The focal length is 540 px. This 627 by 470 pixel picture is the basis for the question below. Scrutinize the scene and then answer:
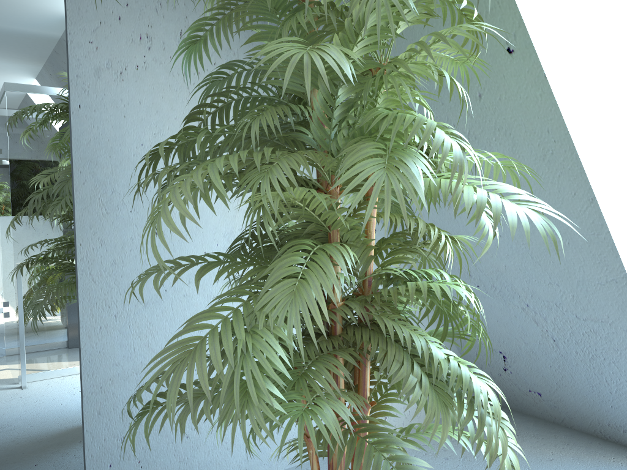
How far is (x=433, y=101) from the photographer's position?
1964mm

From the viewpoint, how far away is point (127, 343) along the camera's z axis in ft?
6.67

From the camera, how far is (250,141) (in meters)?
1.22

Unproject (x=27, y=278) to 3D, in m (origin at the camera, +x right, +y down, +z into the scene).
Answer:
(-0.98, 0.15, 1.86)

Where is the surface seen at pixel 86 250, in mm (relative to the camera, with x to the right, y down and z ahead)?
(-814, 56, 1947)

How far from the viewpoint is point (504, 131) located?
1839mm

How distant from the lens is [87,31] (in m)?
1.94

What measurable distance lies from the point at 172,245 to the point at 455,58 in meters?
1.27

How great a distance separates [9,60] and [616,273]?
7.25 ft

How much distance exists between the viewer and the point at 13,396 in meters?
1.84

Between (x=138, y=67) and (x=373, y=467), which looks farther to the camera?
(x=138, y=67)

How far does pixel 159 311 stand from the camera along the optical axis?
2098 millimetres

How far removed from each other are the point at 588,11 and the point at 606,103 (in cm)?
30

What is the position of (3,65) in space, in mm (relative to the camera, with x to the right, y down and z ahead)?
(-1031, -566, 1809)

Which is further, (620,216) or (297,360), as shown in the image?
(620,216)

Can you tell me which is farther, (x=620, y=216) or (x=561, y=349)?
(x=561, y=349)

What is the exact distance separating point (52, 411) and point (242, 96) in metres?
1.35

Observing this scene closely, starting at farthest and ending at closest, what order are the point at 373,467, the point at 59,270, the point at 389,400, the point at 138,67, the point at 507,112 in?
the point at 138,67, the point at 59,270, the point at 507,112, the point at 389,400, the point at 373,467

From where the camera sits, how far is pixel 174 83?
212 cm

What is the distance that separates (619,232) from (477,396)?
117 cm

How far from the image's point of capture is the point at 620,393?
91.9 inches

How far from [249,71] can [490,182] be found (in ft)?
2.54

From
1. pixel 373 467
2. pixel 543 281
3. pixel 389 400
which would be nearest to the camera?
pixel 373 467
